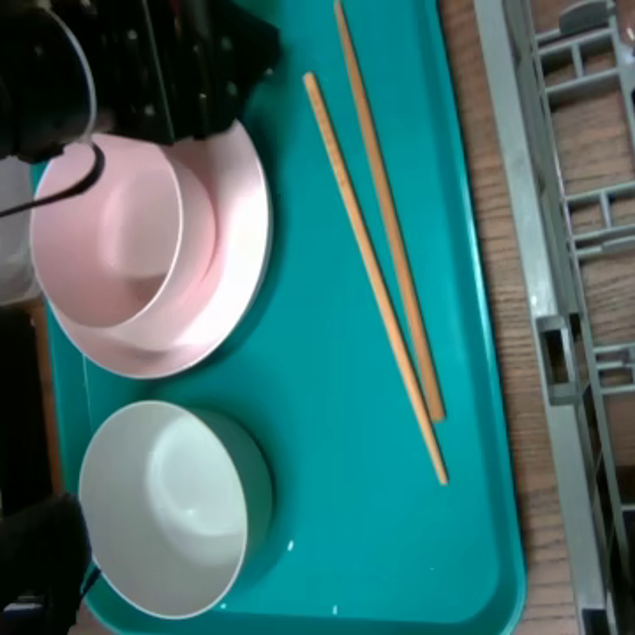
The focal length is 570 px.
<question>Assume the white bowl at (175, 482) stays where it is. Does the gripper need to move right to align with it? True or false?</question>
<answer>False.</answer>
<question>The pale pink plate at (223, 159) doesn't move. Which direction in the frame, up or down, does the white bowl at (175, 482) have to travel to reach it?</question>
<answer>Up.</answer>
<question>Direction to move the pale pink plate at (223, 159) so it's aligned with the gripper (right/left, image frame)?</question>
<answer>Right.</answer>
